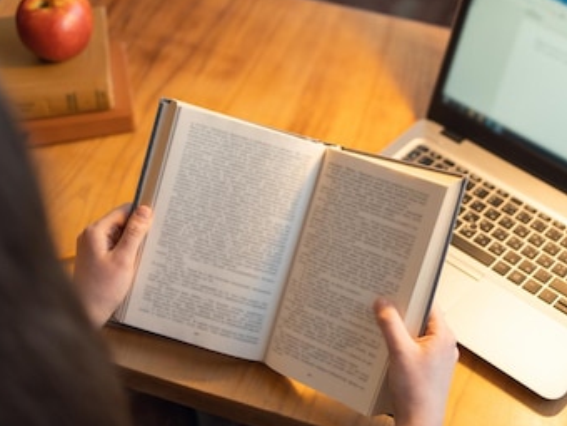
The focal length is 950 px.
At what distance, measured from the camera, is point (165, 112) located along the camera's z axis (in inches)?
35.5

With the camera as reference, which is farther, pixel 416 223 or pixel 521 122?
pixel 521 122

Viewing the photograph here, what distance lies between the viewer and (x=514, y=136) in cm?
104

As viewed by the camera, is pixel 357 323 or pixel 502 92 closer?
pixel 357 323

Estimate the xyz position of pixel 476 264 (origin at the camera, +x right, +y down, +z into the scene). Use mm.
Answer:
(194, 52, 952)

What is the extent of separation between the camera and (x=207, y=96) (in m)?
1.18

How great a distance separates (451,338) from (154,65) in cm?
57

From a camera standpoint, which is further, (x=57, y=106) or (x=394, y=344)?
(x=57, y=106)

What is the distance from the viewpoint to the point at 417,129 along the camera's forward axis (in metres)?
1.10

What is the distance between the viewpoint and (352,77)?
3.95 feet

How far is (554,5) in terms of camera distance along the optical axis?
3.19 feet

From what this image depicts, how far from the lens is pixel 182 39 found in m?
1.26

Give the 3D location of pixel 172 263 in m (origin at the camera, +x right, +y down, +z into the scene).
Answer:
(-0.11, 0.05, 0.91)

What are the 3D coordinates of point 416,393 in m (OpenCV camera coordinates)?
(0.11, 0.15, 0.81)

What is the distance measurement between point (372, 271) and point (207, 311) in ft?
0.54

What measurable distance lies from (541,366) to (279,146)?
1.04 ft

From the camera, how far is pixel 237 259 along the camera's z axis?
90 cm

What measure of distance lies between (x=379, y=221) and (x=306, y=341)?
13cm

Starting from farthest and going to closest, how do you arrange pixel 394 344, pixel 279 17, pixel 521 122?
1. pixel 279 17
2. pixel 521 122
3. pixel 394 344

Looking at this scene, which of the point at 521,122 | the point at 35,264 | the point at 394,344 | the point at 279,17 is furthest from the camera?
the point at 279,17

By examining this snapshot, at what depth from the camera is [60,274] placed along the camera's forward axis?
0.52 metres

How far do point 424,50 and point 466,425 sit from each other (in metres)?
0.56

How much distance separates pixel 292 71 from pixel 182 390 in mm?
485
